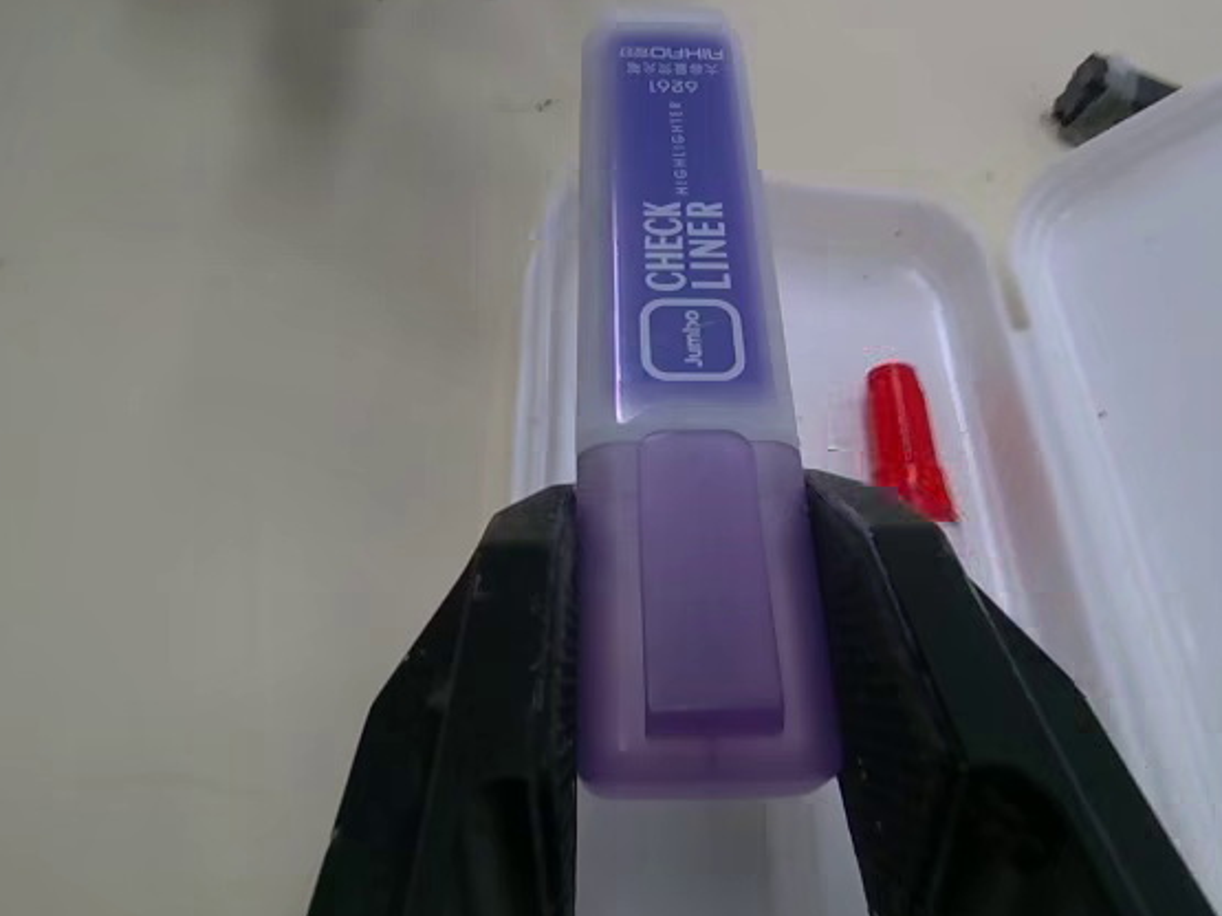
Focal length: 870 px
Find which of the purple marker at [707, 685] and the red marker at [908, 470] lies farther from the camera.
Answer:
the red marker
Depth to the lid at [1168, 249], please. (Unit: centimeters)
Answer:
about 15 cm
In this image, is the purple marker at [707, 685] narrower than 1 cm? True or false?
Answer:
false
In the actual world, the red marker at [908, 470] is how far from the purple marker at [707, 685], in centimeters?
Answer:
about 9 cm
